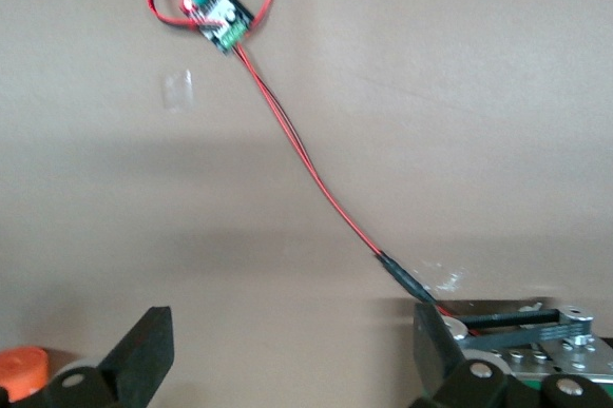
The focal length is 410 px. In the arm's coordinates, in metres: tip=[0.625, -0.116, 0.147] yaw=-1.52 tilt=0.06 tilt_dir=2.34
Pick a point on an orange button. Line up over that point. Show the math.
Orange button: at (18, 370)
Going straight down, the gripper lands at: (317, 213)
Gap right in the image ≈ -0.231 m
Gap up in the image ≈ -0.114 m
Image right, in the arm's axes = (cos(yaw), sin(yaw)) = (cos(-1.52), sin(-1.52)) = (0.051, -0.999)
Image up, in the arm's axes = (-sin(yaw), cos(yaw)) = (0.999, 0.051)
Move = gap right × image right + gap up × image up = -0.231 × (0.051, -0.999) + (-0.114) × (0.999, 0.051) = (-0.126, 0.225) m
Target = tip + move = (0.625, -0.116) + (-0.126, 0.225) = (0.499, 0.109) m
Length of the move = √((-0.126)² + 0.225²) = 0.258 m
Already lined up (within 0.02 m)? 0.258 ≥ 0.02, so no
